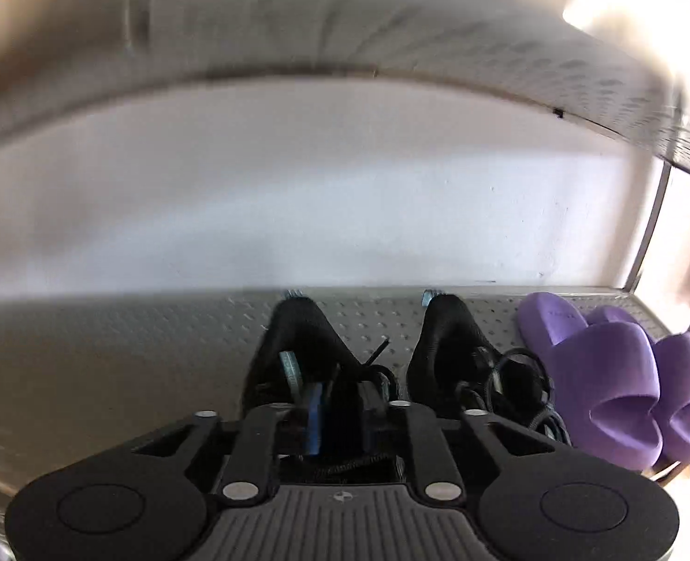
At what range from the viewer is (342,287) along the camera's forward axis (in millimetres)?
421

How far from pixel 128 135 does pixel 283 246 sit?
228 millimetres

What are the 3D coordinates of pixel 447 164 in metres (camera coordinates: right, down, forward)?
(0.115, -0.133, 0.362)

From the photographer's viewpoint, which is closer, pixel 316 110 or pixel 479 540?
pixel 479 540

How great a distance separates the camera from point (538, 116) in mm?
334

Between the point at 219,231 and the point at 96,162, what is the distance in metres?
0.181

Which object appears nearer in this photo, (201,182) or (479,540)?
(479,540)

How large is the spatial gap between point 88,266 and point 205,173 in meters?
0.211

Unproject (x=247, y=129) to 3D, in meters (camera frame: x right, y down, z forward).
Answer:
(-0.100, -0.158, 0.322)

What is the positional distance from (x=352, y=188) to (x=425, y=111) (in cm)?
11.9

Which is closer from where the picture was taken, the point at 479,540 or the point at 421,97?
the point at 479,540

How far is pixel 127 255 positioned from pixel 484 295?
1.503 feet

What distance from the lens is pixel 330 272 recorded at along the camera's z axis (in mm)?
413

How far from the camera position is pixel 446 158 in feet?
1.173

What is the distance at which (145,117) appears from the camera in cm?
29.5

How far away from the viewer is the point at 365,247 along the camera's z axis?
0.403 metres

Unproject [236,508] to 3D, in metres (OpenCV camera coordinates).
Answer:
(-0.019, 0.039, 0.048)

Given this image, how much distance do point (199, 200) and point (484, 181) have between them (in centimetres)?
33.0

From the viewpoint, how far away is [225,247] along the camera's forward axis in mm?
382

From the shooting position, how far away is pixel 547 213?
1.309 ft

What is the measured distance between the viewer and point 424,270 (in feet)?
1.384
